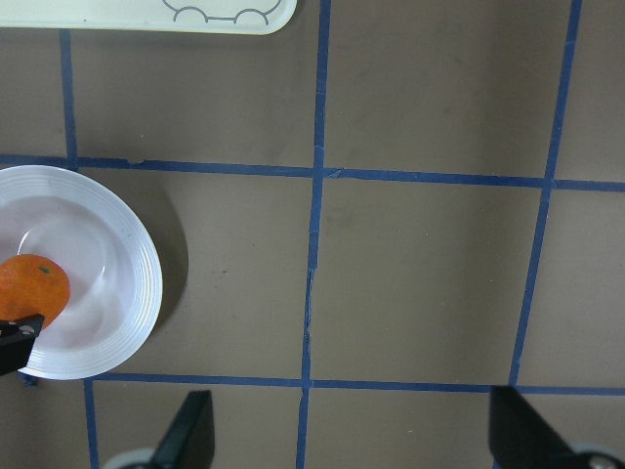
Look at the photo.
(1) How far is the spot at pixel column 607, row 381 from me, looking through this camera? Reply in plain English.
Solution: The spot at pixel column 607, row 381 appears at a camera distance of 523 millimetres.
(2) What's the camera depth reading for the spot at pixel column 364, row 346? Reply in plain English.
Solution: The estimated depth of the spot at pixel column 364, row 346 from the camera is 508 millimetres.
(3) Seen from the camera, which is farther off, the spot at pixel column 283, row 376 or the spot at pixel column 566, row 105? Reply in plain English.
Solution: Between the spot at pixel column 283, row 376 and the spot at pixel column 566, row 105, the object deeper in the scene is the spot at pixel column 283, row 376.
